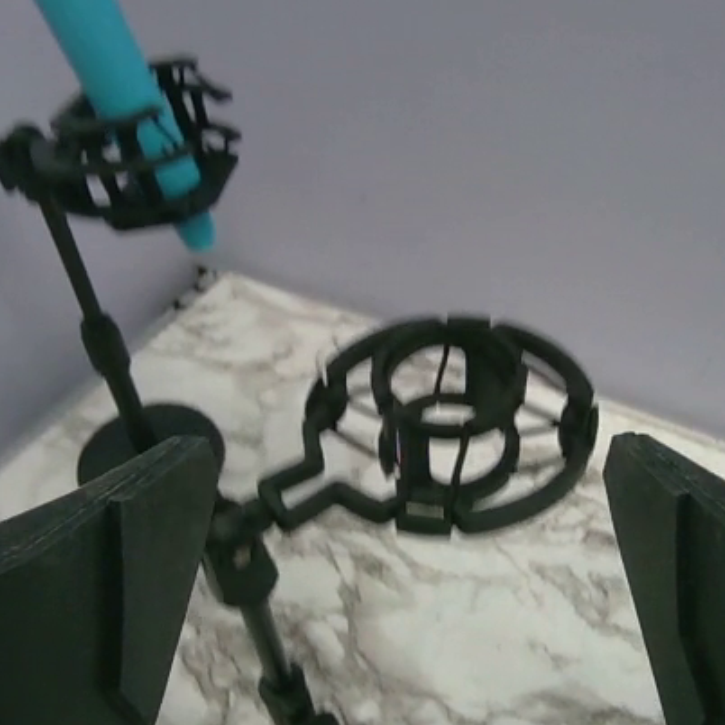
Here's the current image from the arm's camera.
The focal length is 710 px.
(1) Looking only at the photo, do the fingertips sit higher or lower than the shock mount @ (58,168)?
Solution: Lower
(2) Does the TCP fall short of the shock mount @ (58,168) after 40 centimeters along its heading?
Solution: No
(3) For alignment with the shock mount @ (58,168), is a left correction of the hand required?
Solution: Yes
